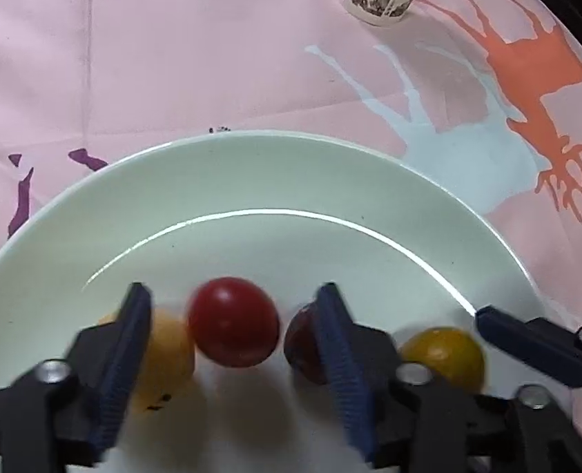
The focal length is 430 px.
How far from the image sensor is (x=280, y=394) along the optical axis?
16.2cm

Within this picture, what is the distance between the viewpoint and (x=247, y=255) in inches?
7.03

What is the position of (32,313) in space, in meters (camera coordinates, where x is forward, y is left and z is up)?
(0.138, 0.096, -0.032)

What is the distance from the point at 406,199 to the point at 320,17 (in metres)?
0.16

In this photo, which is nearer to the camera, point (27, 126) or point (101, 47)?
point (27, 126)

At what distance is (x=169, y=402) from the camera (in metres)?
0.15

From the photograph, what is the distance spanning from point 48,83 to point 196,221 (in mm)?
135

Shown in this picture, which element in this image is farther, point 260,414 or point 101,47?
point 101,47

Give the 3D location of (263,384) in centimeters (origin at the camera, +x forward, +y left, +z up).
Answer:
(16.3, 1.0, -5.9)

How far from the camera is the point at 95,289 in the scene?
0.15 meters

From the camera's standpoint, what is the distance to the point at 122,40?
22.9cm

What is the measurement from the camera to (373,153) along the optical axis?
183 mm

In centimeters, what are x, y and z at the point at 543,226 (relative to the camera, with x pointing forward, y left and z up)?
(22.1, -15.1, 0.1)

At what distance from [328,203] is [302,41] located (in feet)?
0.42

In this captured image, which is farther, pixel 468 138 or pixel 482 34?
pixel 482 34

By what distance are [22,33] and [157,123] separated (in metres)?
0.13

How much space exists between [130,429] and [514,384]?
0.550 feet

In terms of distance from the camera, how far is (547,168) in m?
0.24

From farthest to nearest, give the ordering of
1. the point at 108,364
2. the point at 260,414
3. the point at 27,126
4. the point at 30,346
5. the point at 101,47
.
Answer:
the point at 101,47 → the point at 27,126 → the point at 260,414 → the point at 30,346 → the point at 108,364

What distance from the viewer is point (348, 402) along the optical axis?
0.09m

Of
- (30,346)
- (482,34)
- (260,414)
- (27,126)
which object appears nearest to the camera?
(30,346)

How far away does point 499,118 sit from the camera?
0.25 meters

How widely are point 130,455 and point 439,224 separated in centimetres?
16.1
